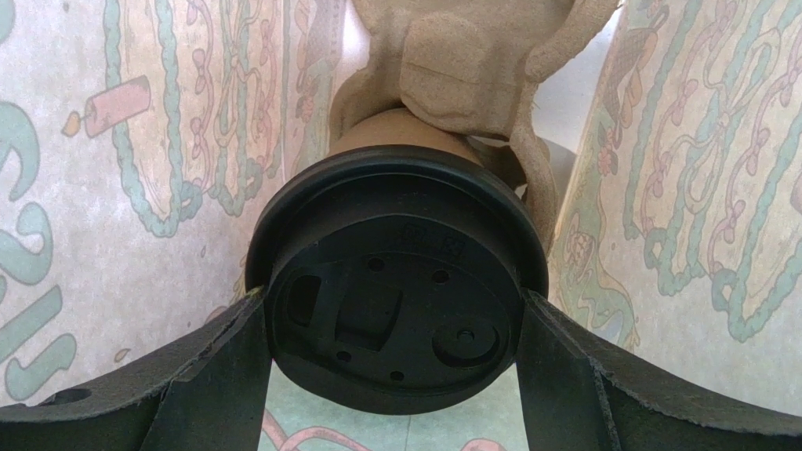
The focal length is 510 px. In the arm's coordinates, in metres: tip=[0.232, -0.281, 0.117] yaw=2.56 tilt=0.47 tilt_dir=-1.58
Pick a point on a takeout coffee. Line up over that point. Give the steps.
Takeout coffee: at (398, 253)
Spot straight below the gripper: (397, 305)
Error right in the picture: about 0.004 m
Error up in the picture: about 0.023 m
Picture right, in the arm's axes = (cos(yaw), sin(yaw)) = (cos(2.56), sin(2.56)) = (-0.836, 0.549)
Picture up, in the arm's axes = (-sin(yaw), cos(yaw)) = (-0.549, -0.836)
Move = error right * picture right + error up * picture up = 0.004 * (-0.836, 0.549) + 0.023 * (-0.549, -0.836) = (-0.016, -0.017) m
New position = tip + move = (0.232, -0.281) + (-0.016, -0.017) = (0.216, -0.298) m
Distance to move = sqrt((-0.016)^2 + (-0.017)^2) = 0.023 m
Lined up already (within 0.02 m)? 0.023 >= 0.02, so no
